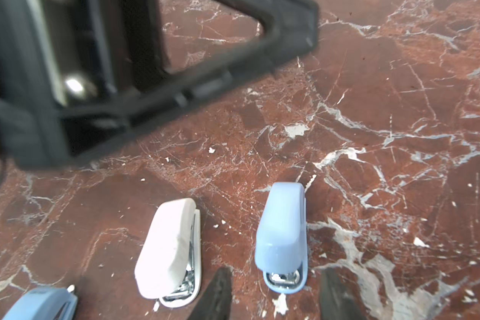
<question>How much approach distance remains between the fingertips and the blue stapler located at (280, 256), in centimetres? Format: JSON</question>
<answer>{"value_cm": 3.6}</answer>
